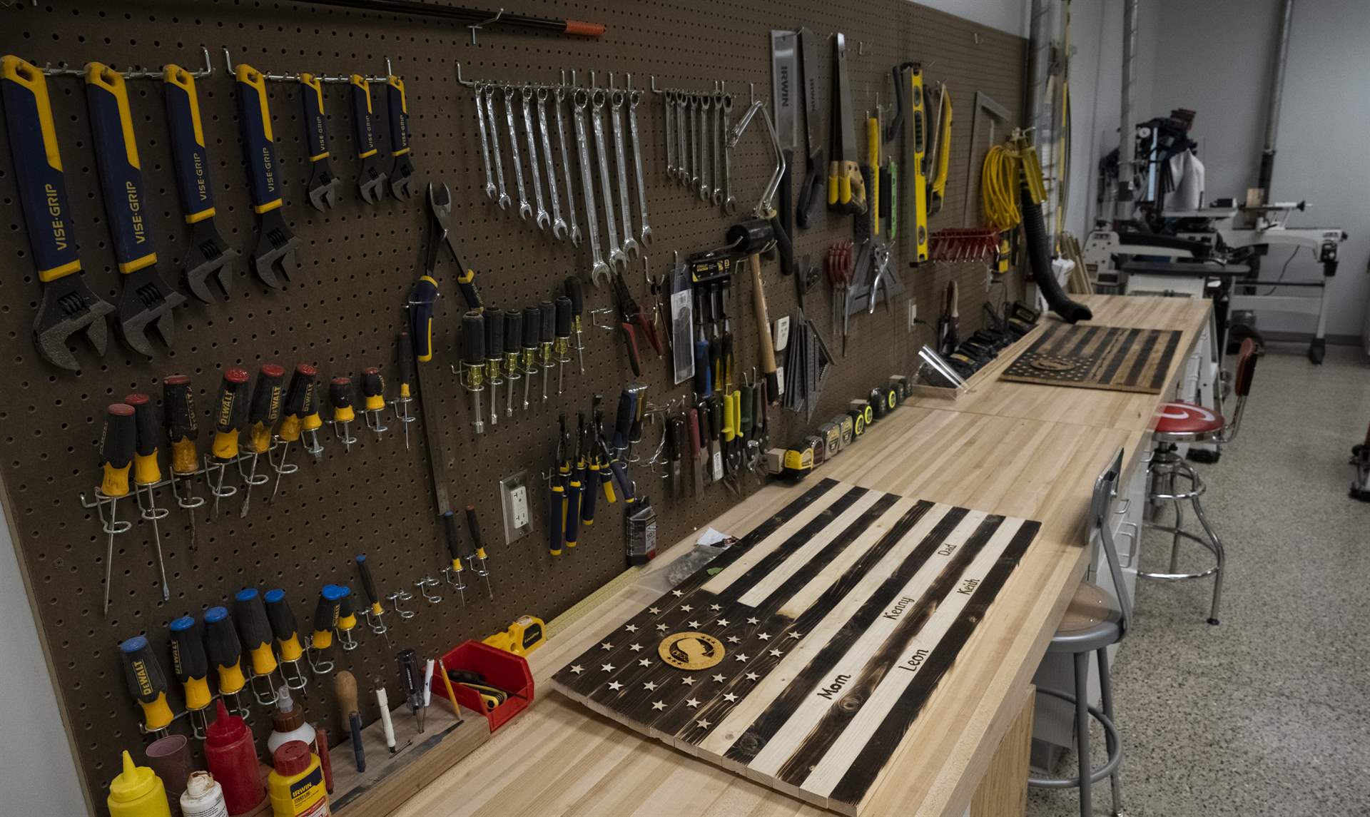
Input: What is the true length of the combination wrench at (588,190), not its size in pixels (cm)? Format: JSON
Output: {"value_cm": 29}
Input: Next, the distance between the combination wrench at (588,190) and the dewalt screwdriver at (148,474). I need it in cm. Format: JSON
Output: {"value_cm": 73}
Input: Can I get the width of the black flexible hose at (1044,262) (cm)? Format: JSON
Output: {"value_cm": 7}
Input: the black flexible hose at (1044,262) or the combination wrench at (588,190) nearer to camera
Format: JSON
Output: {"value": "combination wrench"}
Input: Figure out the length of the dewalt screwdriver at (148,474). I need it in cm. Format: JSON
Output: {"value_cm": 21}
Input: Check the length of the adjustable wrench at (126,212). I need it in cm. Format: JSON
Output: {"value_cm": 29}
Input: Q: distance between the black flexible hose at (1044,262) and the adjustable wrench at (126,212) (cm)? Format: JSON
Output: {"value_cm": 307}
